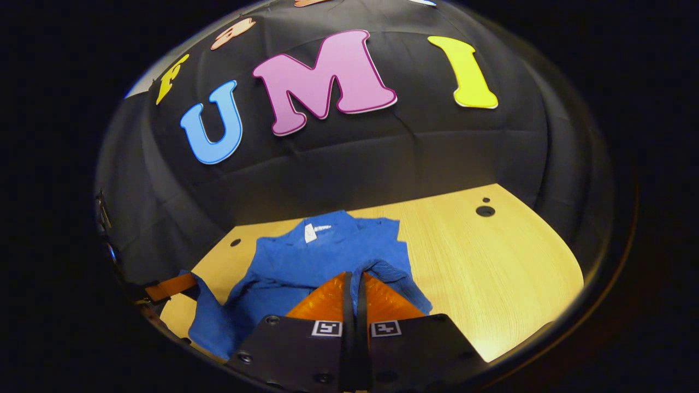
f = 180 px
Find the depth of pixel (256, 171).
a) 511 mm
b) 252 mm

a

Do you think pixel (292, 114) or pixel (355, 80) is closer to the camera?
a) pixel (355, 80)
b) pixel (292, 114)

a

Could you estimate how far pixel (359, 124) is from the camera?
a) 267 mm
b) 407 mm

b

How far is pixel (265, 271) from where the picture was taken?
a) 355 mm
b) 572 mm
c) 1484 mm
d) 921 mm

a

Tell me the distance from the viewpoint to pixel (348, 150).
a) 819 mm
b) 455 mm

b

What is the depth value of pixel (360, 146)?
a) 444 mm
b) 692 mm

a

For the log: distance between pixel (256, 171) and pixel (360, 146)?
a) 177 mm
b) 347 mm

b

